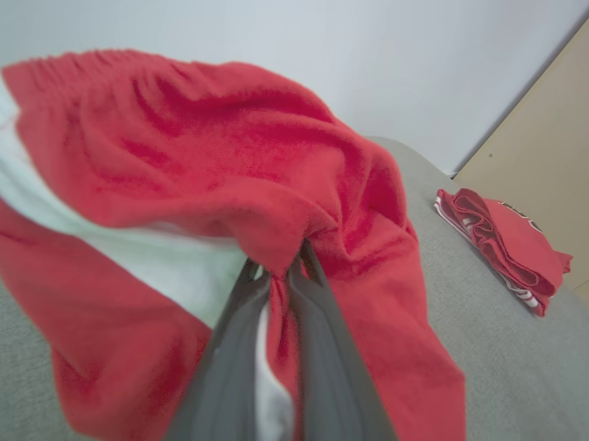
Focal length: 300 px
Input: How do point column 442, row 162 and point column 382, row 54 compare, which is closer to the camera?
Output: point column 382, row 54
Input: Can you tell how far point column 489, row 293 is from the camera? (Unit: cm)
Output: around 34.3cm
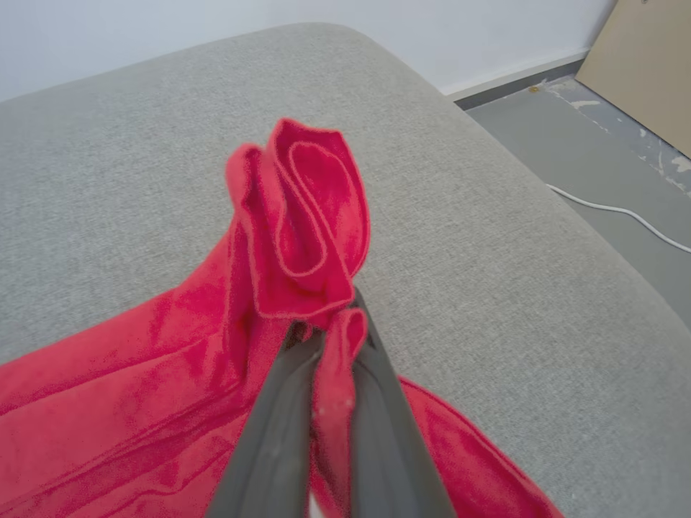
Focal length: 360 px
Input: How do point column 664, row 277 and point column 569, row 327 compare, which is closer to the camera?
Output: point column 569, row 327
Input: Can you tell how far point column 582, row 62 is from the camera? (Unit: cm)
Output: around 88.5cm
